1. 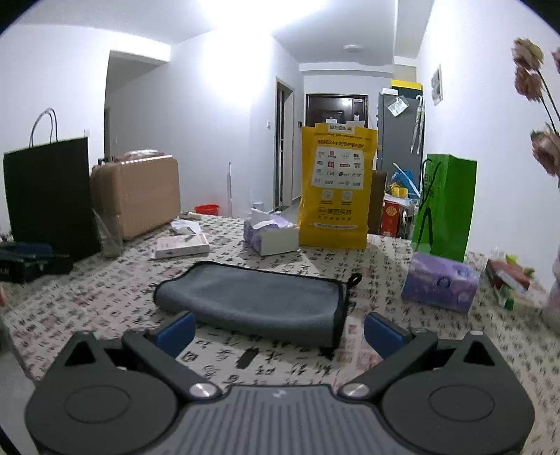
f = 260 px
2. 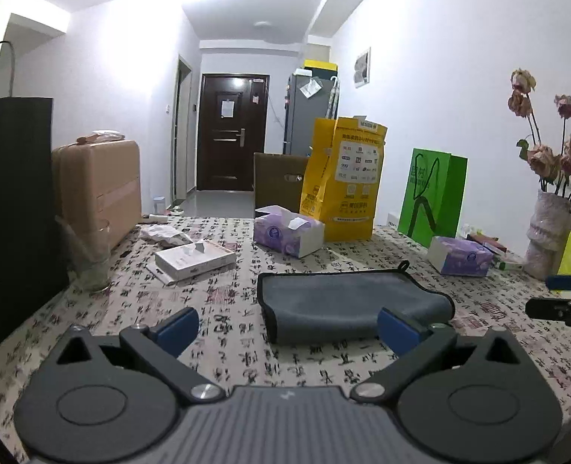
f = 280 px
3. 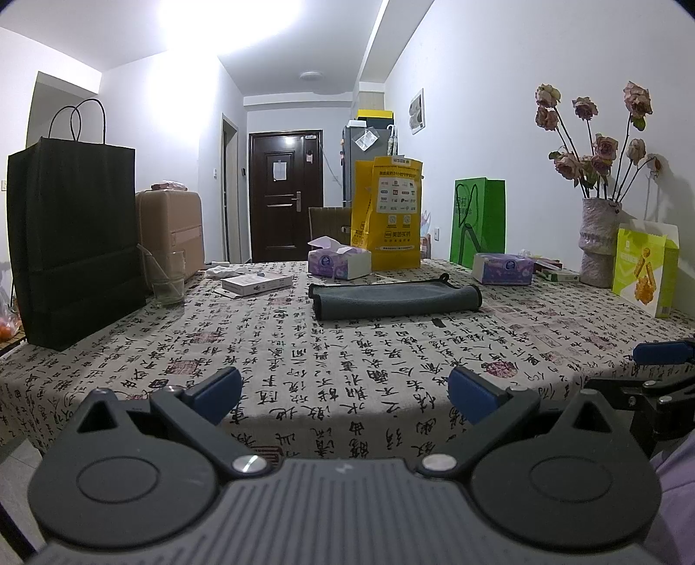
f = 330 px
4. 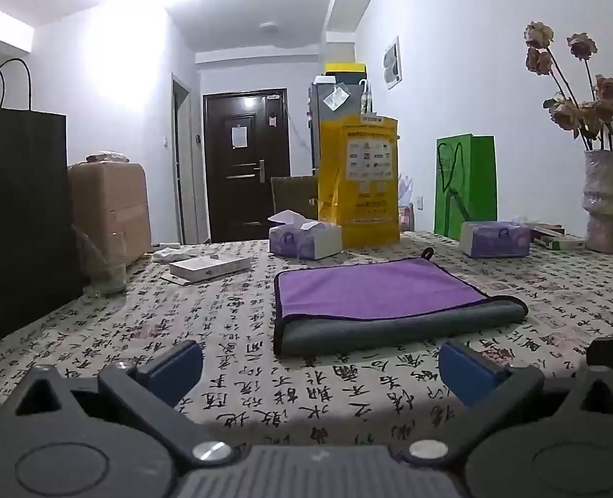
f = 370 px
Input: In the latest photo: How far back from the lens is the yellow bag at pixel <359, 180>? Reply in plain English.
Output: The yellow bag at pixel <359, 180> sits about 0.82 meters away.
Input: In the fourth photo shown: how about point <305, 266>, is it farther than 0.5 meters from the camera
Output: Yes.
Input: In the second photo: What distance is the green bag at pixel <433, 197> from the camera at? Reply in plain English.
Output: About 0.70 meters from the camera.
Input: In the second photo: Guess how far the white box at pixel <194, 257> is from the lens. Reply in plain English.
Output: I'd estimate 0.50 meters.
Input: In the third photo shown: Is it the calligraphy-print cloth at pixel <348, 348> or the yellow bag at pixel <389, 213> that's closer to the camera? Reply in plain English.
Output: The closer one is the calligraphy-print cloth.
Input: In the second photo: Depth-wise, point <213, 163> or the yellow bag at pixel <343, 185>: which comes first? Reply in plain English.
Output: the yellow bag at pixel <343, 185>
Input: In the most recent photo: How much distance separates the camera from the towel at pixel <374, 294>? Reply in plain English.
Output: I'd estimate 0.52 meters.
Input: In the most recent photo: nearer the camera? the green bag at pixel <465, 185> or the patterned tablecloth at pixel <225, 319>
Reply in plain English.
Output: Closer: the patterned tablecloth
